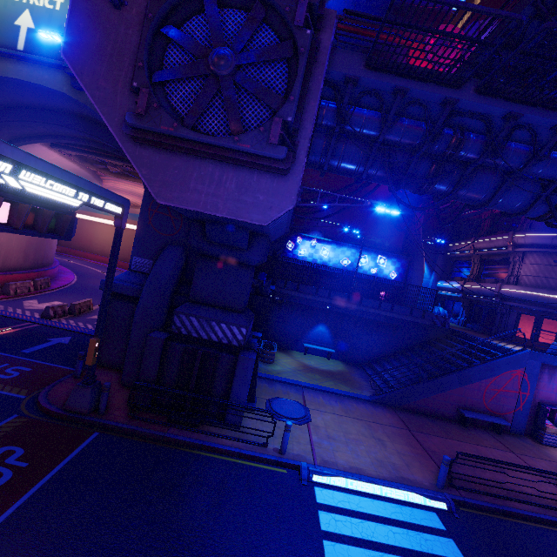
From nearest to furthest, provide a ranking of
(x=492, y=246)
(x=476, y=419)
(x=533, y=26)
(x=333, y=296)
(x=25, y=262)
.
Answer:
(x=533, y=26) → (x=476, y=419) → (x=333, y=296) → (x=25, y=262) → (x=492, y=246)

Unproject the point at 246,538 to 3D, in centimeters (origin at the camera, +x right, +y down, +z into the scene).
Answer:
(-74, 602, 645)

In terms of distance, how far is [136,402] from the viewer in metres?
10.2

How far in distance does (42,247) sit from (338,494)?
31.7m

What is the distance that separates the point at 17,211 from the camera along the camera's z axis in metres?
5.65

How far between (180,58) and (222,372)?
9.69 meters

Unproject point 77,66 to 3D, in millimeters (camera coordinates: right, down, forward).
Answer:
(-5599, -5915, 7773)

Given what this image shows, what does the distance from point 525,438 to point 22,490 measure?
21.4 meters

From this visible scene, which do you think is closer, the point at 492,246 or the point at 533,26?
the point at 533,26

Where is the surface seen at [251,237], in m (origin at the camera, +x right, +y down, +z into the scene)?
(-1.01, -1.57, 10.61)

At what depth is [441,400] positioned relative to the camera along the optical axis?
603 inches

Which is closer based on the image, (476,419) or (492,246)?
(476,419)

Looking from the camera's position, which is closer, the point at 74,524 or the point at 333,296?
the point at 74,524

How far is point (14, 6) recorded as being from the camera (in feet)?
39.4

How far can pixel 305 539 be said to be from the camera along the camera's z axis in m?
6.74

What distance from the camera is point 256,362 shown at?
12070 millimetres

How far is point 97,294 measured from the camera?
27.4 m

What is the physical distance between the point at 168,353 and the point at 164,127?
24.4 ft

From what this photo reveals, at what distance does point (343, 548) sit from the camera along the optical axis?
6711 mm

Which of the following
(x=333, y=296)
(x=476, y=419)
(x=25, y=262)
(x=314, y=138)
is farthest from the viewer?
(x=25, y=262)

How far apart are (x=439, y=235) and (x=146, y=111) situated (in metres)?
35.9

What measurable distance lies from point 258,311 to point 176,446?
303 inches

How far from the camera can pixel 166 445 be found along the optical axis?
888 centimetres
